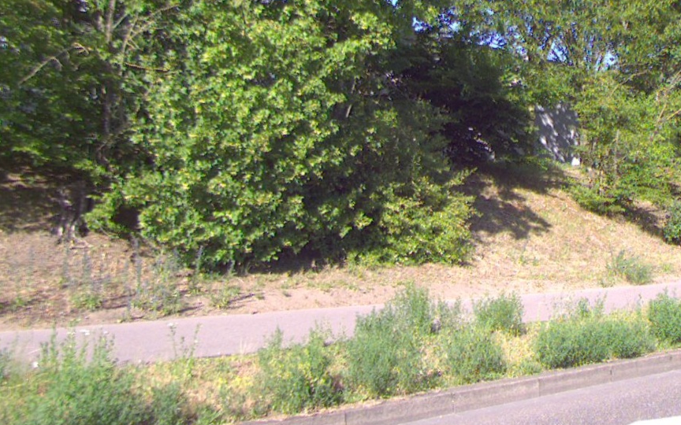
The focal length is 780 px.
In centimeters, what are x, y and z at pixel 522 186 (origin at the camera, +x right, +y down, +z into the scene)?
(426, -60, 1796)

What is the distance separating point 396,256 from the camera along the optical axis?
1255cm

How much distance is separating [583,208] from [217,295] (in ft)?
34.4

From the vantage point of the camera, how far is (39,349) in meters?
7.49

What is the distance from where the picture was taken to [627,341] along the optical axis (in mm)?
7501

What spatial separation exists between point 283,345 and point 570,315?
341 centimetres

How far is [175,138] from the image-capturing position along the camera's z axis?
1084 cm

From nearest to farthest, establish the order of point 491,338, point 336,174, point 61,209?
point 491,338
point 61,209
point 336,174

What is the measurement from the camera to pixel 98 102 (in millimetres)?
12282

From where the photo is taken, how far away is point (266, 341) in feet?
22.4

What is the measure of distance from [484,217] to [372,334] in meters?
8.43

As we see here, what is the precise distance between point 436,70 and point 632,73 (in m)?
7.48

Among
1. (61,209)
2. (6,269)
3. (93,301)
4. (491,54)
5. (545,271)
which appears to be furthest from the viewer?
(491,54)

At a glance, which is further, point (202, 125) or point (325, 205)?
point (325, 205)

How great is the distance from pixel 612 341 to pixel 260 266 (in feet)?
17.7

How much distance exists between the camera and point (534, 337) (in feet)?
25.4

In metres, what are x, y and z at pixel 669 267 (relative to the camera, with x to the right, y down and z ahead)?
(6.66, 1.07, 15.07)

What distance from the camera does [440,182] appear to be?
528 inches

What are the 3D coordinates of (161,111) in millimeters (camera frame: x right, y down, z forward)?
(-2210, -1230, 10361)

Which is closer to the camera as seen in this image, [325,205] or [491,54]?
[325,205]

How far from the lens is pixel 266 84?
418 inches

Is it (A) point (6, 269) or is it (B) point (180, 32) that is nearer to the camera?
(A) point (6, 269)

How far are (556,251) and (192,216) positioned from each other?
7.47m
